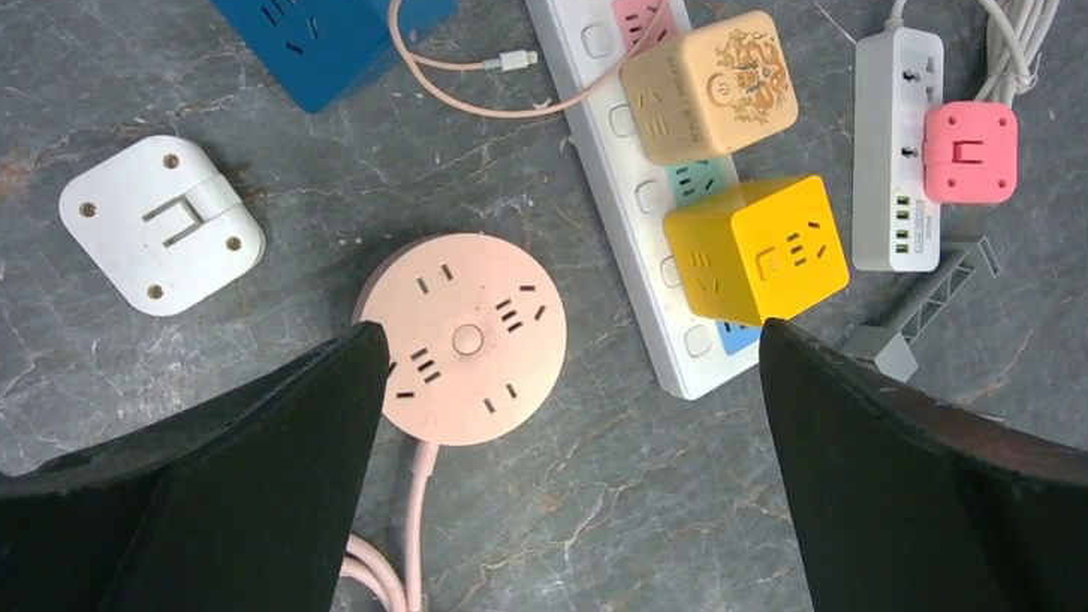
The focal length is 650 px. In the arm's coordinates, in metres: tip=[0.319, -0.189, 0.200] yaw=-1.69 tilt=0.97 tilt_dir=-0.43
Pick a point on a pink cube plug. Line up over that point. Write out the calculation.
Pink cube plug: pixel (972, 127)
Going straight down, the gripper lands at: (432, 304)
Gap right in the picture ≈ 0.339 m
Gap up in the picture ≈ 0.105 m
Picture right, in the arm's axes = (cos(yaw), sin(yaw)) = (cos(-1.69), sin(-1.69)) = (-0.119, -0.993)
Picture up, in the arm's axes = (-sin(yaw), cos(yaw)) = (0.993, -0.119)
Move = gap right × picture right + gap up × picture up = 0.339 × (-0.119, -0.993) + 0.105 × (0.993, -0.119) = (0.064, -0.349) m
New position = tip + move = (0.319, -0.189) + (0.064, -0.349) = (0.383, -0.538) m
Length of the move = √(0.064² + (-0.349)²) = 0.355 m
Lined up before moving (within 0.02 m)? 0.355 ≥ 0.02, so no
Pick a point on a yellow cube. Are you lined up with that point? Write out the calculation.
Yellow cube: pixel (761, 261)
Going straight down, the gripper lands at: (432, 304)
Gap right in the picture ≈ 0.137 m
Gap up in the picture ≈ 0.019 m
Picture right, in the arm's axes = (cos(yaw), sin(yaw)) = (cos(-1.69), sin(-1.69)) = (-0.119, -0.993)
Picture up, in the arm's axes = (-sin(yaw), cos(yaw)) = (0.993, -0.119)
Move = gap right × picture right + gap up × picture up = 0.137 × (-0.119, -0.993) + 0.019 × (0.993, -0.119) = (0.003, -0.138) m
New position = tip + move = (0.319, -0.189) + (0.003, -0.138) = (0.322, -0.327) m
Length of the move = √(0.003² + (-0.138)²) = 0.138 m
Lined up (within 0.02 m)? 0.138 ≥ 0.02, so no
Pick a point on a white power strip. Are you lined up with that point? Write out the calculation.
White power strip: pixel (702, 350)
Going straight down, the gripper lands at: (432, 304)
Gap right in the picture ≈ 0.147 m
Gap up in the picture ≈ -0.029 m
Picture right, in the arm's axes = (cos(yaw), sin(yaw)) = (cos(-1.69), sin(-1.69)) = (-0.119, -0.993)
Picture up, in the arm's axes = (-sin(yaw), cos(yaw)) = (0.993, -0.119)
Move = gap right × picture right + gap up × picture up = 0.147 × (-0.119, -0.993) + (-0.029) × (0.993, -0.119) = (-0.046, -0.143) m
New position = tip + move = (0.319, -0.189) + (-0.046, -0.143) = (0.273, -0.332) m
Length of the move = √((-0.046)² + (-0.143)²) = 0.150 m
Lined up (within 0.02 m)? 0.150 ≥ 0.02, so no
